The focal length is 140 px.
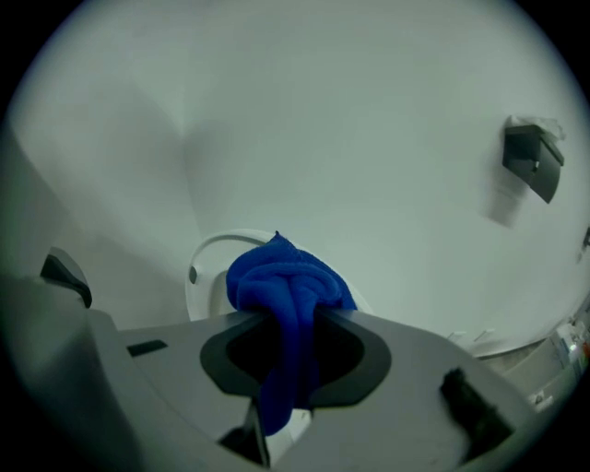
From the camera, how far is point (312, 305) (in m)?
0.088

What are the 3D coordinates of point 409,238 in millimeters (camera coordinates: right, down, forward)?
(259, 8, 268)

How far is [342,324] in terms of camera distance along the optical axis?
0.220ft

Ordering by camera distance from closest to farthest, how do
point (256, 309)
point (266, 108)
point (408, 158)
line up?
point (256, 309) → point (408, 158) → point (266, 108)

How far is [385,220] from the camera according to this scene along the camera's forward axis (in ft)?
0.911

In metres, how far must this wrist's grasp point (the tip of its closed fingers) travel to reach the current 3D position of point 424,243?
0.344

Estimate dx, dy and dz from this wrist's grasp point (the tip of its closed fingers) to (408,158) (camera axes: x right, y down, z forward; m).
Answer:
(0.236, -0.210, 0.111)

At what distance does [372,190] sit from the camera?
0.273 metres

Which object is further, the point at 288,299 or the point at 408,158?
the point at 408,158

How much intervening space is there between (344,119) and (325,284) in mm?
325

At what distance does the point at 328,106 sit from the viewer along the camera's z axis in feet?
0.776

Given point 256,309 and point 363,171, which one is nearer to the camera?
point 256,309

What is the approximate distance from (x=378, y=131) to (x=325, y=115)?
0.117 meters

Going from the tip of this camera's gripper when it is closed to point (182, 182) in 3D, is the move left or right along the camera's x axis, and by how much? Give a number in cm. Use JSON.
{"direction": "left", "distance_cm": 41.6}

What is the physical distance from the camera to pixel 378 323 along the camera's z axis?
2.42 inches

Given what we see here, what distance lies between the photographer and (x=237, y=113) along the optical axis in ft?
1.017

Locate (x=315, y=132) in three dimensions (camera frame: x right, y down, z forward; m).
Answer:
(0.043, -0.232, 0.272)

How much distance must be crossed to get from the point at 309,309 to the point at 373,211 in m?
0.272

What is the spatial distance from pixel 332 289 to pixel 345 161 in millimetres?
281

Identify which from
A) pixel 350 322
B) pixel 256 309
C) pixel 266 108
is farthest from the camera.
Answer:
pixel 266 108

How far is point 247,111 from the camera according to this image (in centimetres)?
29.8

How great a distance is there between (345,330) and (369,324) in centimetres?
1.3

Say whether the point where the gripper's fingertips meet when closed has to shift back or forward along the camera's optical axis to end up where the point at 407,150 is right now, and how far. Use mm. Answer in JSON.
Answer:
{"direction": "forward", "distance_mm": 107}

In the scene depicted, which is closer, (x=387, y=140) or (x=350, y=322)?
(x=350, y=322)

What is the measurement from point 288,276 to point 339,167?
0.908 ft

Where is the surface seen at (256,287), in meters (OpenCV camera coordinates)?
(-0.028, 0.037, 0.093)

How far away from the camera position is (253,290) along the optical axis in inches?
3.62
